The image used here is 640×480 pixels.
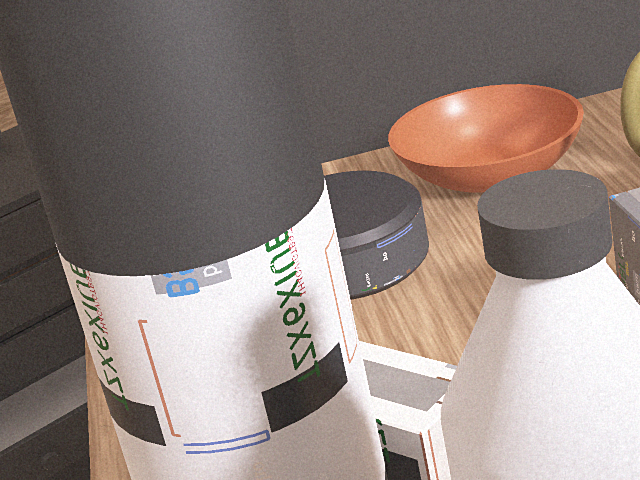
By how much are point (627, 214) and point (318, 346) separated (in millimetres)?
172

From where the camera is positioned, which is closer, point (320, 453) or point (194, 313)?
point (194, 313)

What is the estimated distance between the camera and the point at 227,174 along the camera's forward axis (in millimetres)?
379

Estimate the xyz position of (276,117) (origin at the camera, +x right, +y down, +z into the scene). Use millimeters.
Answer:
(-13, -36, 386)

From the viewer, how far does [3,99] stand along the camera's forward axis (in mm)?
2762

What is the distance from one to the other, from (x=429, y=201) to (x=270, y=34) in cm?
37.6

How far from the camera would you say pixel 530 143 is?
0.775m

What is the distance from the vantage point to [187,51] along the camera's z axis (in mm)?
361

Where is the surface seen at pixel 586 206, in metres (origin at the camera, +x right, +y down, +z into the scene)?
(0.060, -0.008, 0.301)

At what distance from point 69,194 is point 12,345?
1.695 meters

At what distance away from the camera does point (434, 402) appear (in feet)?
1.684

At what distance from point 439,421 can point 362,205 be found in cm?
19.4

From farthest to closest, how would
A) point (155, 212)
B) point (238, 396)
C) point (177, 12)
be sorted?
point (238, 396) > point (155, 212) > point (177, 12)

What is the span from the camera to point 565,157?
0.762 meters

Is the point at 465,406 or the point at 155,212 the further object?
the point at 155,212

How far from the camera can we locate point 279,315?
0.404m

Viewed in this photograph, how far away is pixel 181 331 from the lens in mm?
398
